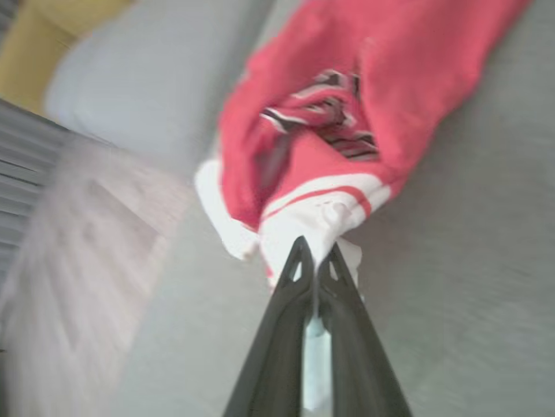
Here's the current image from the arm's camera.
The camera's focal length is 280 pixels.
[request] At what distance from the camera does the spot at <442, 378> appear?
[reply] 144 millimeters
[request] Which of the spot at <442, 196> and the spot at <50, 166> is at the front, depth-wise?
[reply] the spot at <442, 196>
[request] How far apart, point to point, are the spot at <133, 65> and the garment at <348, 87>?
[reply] 779 millimeters
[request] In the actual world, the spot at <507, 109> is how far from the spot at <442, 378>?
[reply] 170 millimeters
